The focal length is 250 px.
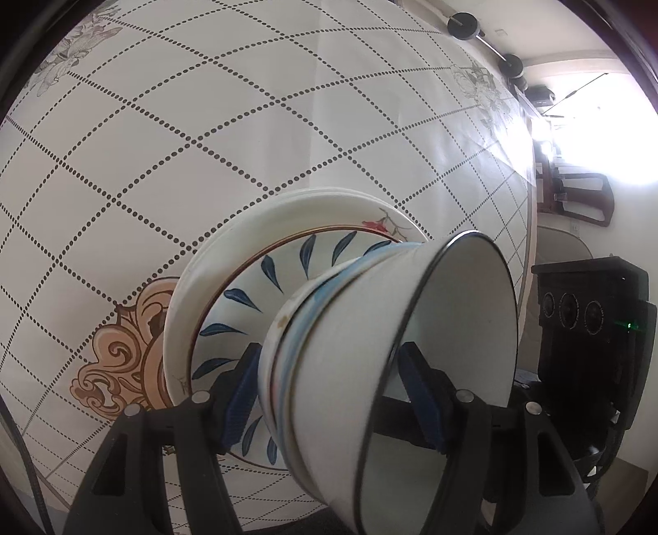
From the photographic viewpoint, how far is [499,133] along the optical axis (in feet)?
0.85

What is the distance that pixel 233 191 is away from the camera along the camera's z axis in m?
0.14

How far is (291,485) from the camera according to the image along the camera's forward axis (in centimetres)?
21.5

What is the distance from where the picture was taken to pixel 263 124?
139 millimetres

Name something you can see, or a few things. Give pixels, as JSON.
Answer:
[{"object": "nested bowls", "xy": [362, 350]}]

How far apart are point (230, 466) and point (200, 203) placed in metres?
0.23

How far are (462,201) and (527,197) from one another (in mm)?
224

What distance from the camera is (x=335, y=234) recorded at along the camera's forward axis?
0.13 meters

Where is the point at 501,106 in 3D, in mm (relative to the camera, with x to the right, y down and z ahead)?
(268, -273, 255)

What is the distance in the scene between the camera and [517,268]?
33.6 cm

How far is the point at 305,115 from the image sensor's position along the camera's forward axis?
0.15 meters

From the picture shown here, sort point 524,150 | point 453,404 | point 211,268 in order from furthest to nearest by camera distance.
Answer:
point 524,150 → point 211,268 → point 453,404

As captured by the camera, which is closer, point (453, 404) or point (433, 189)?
point (453, 404)

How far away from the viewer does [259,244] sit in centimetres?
11.1

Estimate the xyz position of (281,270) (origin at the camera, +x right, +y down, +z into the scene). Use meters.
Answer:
(-0.026, -0.006, 0.135)

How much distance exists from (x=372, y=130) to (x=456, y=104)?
144mm

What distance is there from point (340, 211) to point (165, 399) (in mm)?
180

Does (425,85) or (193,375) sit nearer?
(193,375)
